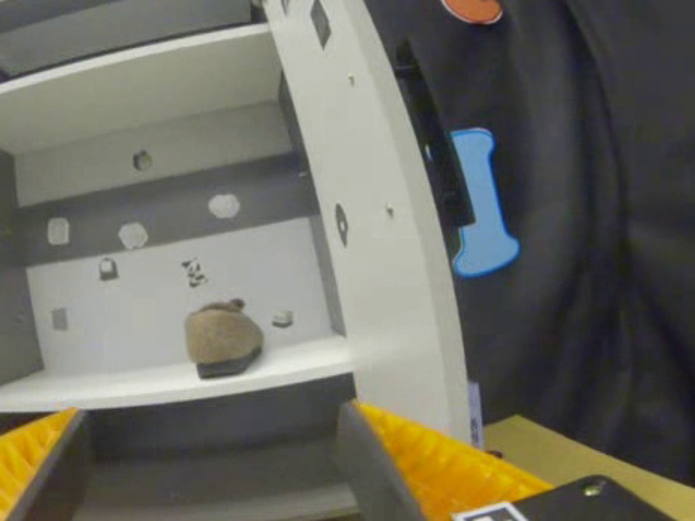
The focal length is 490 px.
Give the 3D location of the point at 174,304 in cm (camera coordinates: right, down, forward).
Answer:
(-28.2, 8.6, 75.6)

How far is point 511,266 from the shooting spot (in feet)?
3.11

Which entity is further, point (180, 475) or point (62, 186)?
point (62, 186)

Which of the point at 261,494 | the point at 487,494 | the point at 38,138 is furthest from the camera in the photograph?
the point at 38,138

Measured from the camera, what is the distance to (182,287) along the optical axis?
75.9cm

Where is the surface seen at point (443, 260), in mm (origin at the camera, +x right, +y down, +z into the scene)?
(54, 1, 264)

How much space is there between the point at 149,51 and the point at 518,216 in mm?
767

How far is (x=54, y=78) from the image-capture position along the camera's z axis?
501 mm

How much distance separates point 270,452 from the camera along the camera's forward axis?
654mm

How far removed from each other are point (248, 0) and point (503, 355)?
0.91 metres

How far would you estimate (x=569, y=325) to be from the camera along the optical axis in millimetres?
983

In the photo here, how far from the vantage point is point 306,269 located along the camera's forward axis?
31.61 inches

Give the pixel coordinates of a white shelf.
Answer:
(84, 391)

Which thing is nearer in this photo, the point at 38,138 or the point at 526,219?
the point at 38,138

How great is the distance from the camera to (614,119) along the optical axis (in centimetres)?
96.8

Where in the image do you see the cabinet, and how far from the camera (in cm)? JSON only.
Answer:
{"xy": [129, 262], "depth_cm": 74.2}

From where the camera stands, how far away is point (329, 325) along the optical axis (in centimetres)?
80.9

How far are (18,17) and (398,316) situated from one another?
71.9 centimetres

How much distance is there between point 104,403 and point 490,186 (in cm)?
80.6
